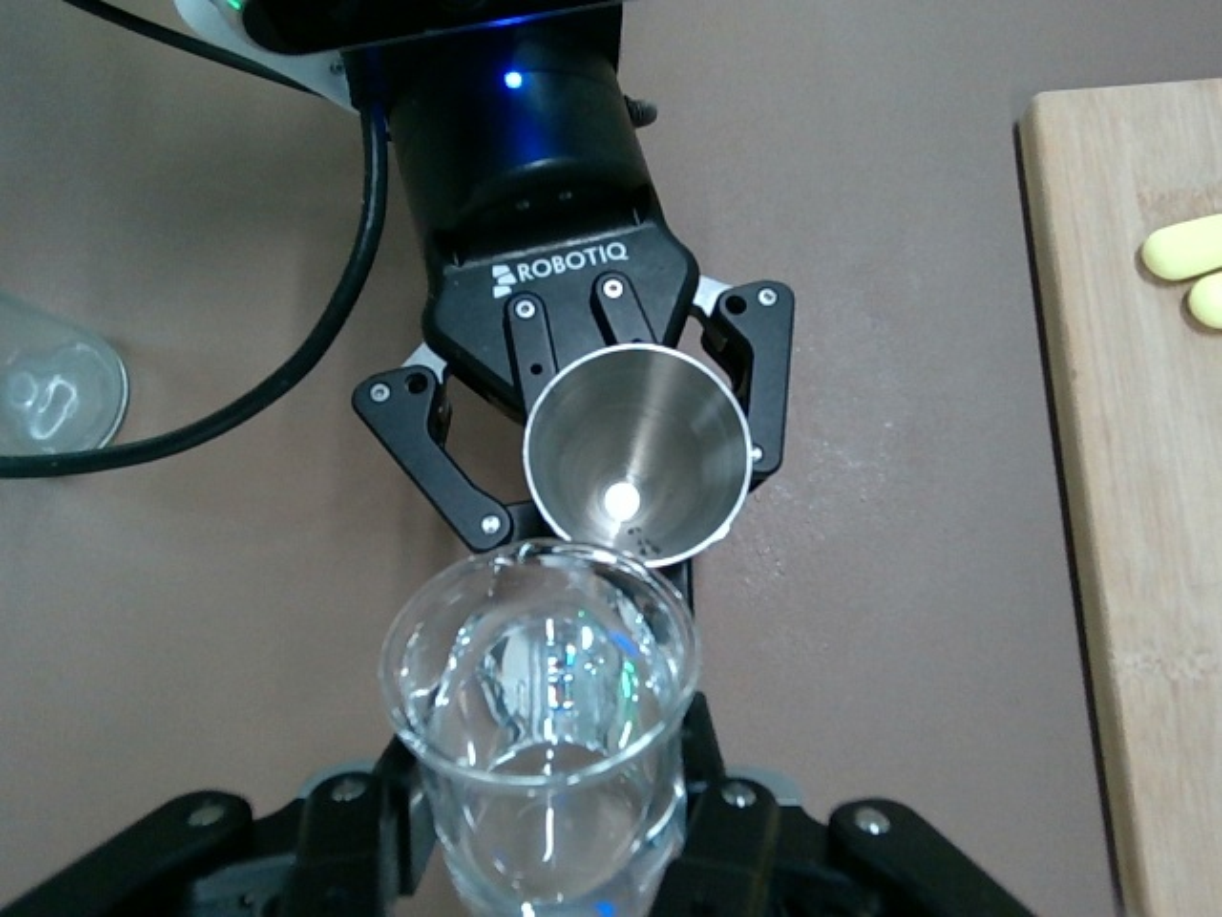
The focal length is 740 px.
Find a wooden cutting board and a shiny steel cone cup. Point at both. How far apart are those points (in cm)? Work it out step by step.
Wooden cutting board: pixel (1121, 163), depth ~ 29.9 cm
Shiny steel cone cup: pixel (638, 438), depth ~ 18.5 cm
Gap across the image ~ 23.2 cm
Depth gap = 29.9 - 18.5 = 11.4 cm
Distance = sqrt(gap across the image**2 + depth gap**2) = sqrt(23.2**2 + 11.4**2) = 25.8 cm
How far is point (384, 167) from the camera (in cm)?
20.3
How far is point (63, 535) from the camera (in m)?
0.328
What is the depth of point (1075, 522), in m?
0.282
